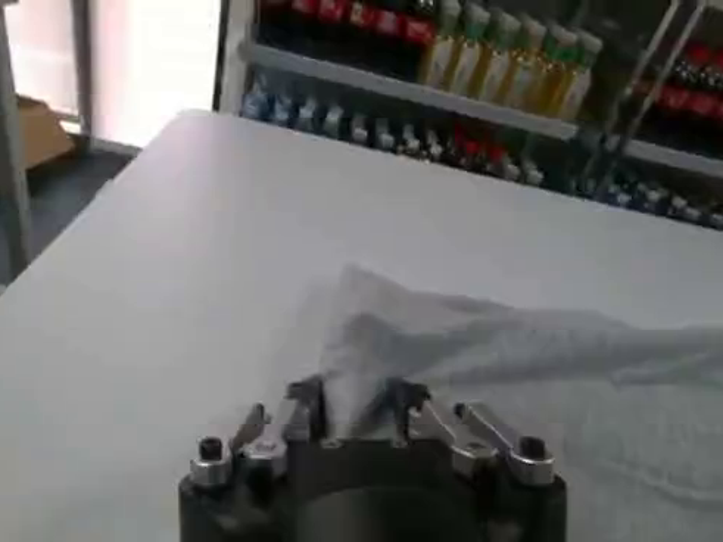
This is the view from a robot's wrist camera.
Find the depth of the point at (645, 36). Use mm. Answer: 1136 mm from the camera.
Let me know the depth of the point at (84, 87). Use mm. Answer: It's about 1760 mm away.
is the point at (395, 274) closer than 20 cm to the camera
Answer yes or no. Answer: no
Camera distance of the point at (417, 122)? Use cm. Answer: Roughly 149.3 cm.
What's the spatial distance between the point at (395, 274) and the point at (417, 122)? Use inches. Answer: I'd say 48.9 in.
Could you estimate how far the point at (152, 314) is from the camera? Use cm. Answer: I'd estimate 25.0 cm.
